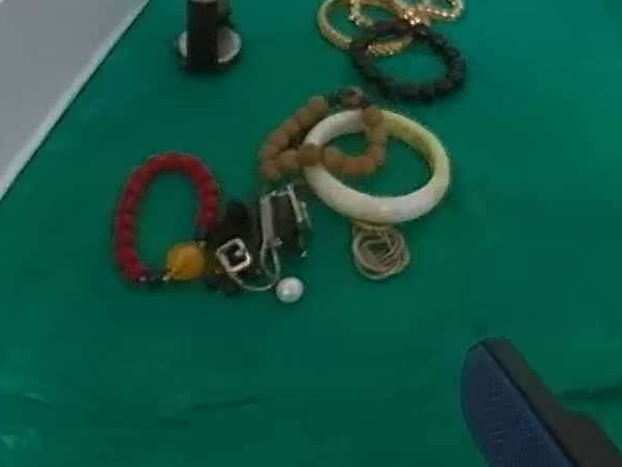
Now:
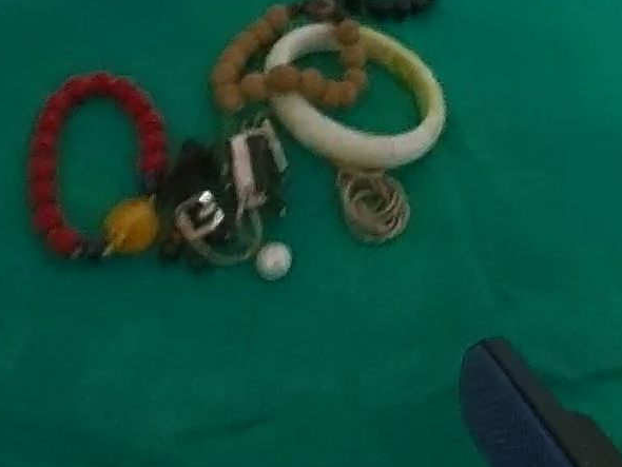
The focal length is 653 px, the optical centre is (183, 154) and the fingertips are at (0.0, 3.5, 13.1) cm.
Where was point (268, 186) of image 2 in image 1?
[286, 234]
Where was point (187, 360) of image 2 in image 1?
[215, 357]
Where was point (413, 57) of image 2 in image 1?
[428, 133]
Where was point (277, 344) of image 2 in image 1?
[287, 350]
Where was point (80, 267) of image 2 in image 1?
[145, 290]
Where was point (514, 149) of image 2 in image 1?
[517, 206]
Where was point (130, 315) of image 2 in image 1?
[177, 325]
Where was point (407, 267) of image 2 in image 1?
[401, 298]
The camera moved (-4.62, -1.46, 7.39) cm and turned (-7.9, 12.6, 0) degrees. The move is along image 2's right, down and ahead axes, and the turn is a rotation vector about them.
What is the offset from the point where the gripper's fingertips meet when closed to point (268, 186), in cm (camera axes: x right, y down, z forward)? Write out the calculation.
Same point in image 1: (286, 234)
Lens distortion: small
Corrected for the turn = (286, 234) rotated by (7.9, -12.6, 0) degrees = (141, 143)
Shift in x = 141 − 268 = -127 px
Pixels from centre = 141 − 183 = -42 px
Depth = (focal length × move right − pixels from centre × move ahead) / shift = (653 × (-4.62) − (-42) × 7.39) / (-127) = (-3016.86 − (-310.38)) / (-127) = -2706.48 / (-127) = 21.3 cm
Right of the camera = (x − centre x) × depth / focal length = (268 − 183) × 21.3 / 653 = 2.8 cm
Down from the camera = (y − centre y) × depth / focal length = (186 − 154) × 21.3 / 653 = 1.0 cm
Offset = (right, down, depth) − fingertips = (2.8, 1.0, 21.3) − (0.0, 3.5, 13.1) = (2.8, -2.5, 8.2) cm
Would closing now pinch that exact spot? no
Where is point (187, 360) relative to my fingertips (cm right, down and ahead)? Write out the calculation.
Same point in image 1: (215, 357)
Lens distortion: small
Corrected for the turn = (215, 357) rotated by (7.9, -12.6, 0) degrees = (71, 263)
Shift in x = 71 − 187 = -116 px
Pixels from centre = 71 − 183 = -112 px
Depth = (focal length × move right − pixels from centre × move ahead) / shift = (653 × (-4.62) − (-112) × 7.39) / (-116) = (-3016.86 − (-827.68)) / (-116) = -2189.18 / (-116) = 18.9 cm
Right of the camera ≈ 0.1 cm
Down from the camera ≈ 6.2 cm
Offset = (right, down, depth) − fingertips = (0.1, 6.2, 18.9) − (0.0, 3.5, 13.1) = (0.1, 2.7, 5.8) cm
Would closing now pinch that exact spot? no
